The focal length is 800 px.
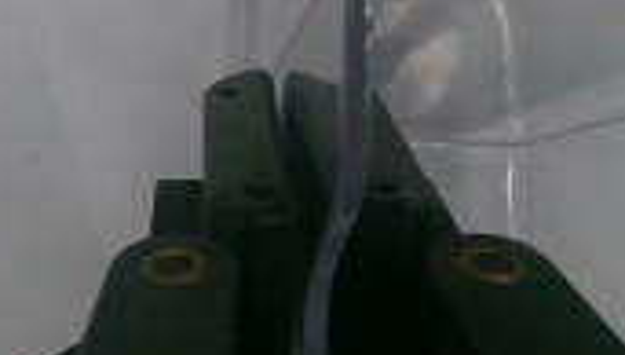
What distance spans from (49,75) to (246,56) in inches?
1.65

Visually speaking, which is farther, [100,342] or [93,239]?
[93,239]

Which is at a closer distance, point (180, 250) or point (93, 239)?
point (180, 250)

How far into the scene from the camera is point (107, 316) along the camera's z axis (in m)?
0.063

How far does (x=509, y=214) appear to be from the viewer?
0.629 ft

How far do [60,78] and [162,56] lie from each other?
0.022 metres

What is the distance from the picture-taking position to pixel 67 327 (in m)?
0.151

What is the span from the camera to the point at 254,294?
0.074 m

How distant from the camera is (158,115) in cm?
16.1

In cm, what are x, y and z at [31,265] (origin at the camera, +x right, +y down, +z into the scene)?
(-5.4, 1.7, 14.9)

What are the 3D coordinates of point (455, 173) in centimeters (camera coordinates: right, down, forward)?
(3.1, -0.1, 18.6)

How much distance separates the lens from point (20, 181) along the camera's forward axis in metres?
0.149

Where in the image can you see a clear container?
(597, 38)

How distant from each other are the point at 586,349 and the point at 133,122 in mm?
112

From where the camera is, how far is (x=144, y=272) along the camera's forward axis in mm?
69

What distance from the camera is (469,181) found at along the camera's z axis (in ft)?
0.616
